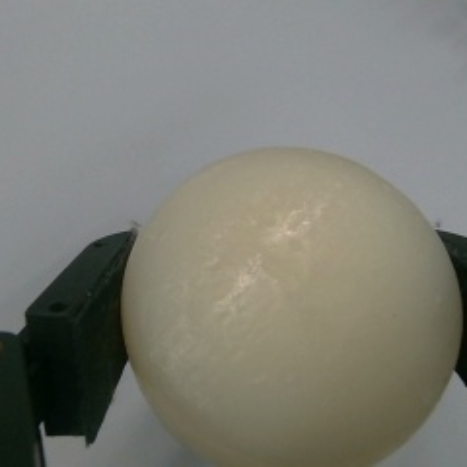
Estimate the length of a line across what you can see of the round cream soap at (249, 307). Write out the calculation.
Physical size ≈ 6.1 cm
Edges: (123, 307), (460, 307)
Size in pixels = 460 - 123 = 337 px
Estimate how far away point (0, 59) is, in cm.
22.4
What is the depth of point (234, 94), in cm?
21.4
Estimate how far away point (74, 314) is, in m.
0.067
